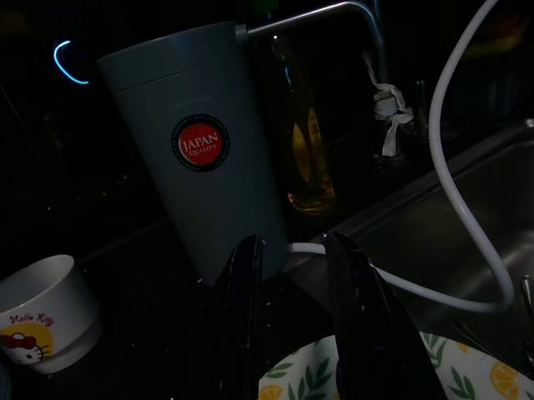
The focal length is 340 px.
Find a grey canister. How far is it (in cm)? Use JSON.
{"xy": [196, 150], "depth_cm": 26.8}
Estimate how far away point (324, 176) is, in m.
0.43
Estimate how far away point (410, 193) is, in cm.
46.7
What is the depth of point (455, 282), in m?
0.53
